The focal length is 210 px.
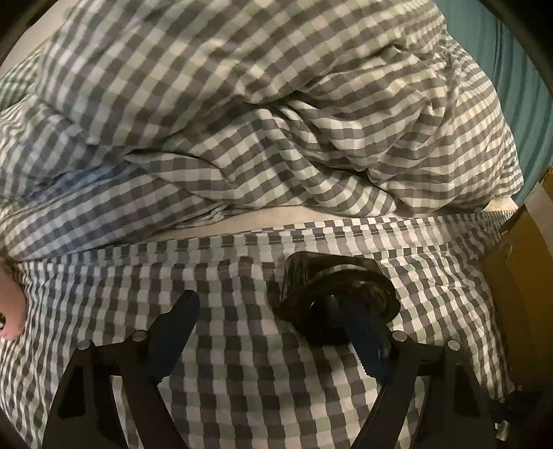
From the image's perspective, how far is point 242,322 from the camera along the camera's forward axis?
12.7cm

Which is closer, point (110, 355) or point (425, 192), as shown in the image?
point (110, 355)

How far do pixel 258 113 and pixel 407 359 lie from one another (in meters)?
0.174

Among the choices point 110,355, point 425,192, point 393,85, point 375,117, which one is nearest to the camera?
point 110,355

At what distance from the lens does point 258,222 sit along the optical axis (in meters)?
0.185

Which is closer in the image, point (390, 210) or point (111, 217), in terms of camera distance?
point (111, 217)

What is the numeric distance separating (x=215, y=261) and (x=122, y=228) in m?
0.089

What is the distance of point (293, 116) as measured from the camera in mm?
152

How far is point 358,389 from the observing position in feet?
0.326

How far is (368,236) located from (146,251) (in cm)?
19.3

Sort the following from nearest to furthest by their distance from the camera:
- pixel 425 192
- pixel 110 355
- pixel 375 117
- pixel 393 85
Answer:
1. pixel 110 355
2. pixel 393 85
3. pixel 375 117
4. pixel 425 192

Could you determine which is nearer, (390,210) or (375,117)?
(375,117)

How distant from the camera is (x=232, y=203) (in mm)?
184

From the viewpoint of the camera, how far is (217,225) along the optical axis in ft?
0.590

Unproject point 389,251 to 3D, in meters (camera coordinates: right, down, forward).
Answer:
(0.107, 0.014, 0.168)

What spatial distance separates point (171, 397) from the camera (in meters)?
0.092

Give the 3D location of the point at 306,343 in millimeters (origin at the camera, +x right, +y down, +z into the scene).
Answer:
(23, 66, 119)

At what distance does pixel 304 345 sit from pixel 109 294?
0.151 meters

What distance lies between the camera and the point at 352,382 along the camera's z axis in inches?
4.04

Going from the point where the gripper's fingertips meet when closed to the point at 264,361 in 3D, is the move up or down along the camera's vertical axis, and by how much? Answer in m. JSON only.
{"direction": "down", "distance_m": 0.040}

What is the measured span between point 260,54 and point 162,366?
0.174 m

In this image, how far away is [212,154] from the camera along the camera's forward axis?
0.150 m

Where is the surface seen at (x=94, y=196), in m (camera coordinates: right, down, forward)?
(-0.143, -0.033, 0.130)

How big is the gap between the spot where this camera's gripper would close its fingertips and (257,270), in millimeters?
22

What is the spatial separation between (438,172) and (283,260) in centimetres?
16.8

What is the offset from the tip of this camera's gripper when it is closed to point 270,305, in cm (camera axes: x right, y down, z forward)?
(0.2, 0.9, 0.0)

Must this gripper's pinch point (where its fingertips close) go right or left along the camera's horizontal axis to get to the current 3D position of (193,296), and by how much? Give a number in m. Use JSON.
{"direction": "left", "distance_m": 0.037}
